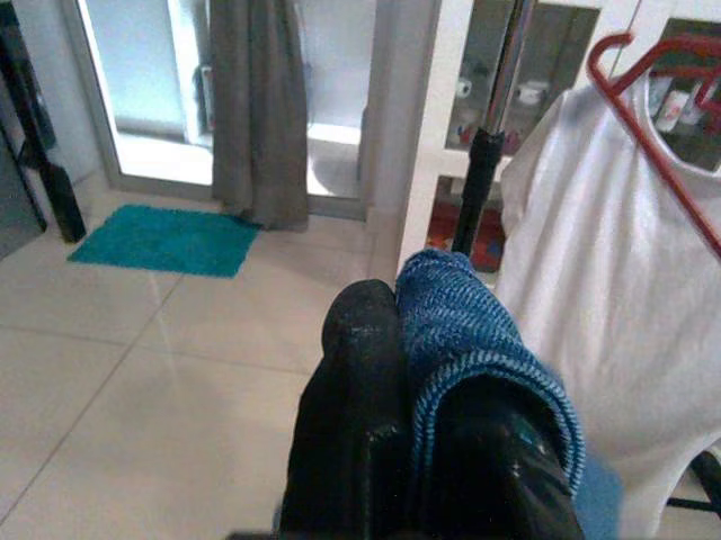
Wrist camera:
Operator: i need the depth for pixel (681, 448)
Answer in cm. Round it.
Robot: roughly 55 centimeters
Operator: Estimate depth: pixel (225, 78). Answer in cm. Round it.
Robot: roughly 117 centimeters
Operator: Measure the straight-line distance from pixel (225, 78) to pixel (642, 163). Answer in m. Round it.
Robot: roughly 1.03 meters
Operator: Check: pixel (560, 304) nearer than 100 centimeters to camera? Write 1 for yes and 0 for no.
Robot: 1
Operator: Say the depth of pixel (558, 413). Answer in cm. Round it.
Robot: roughly 6 centimeters
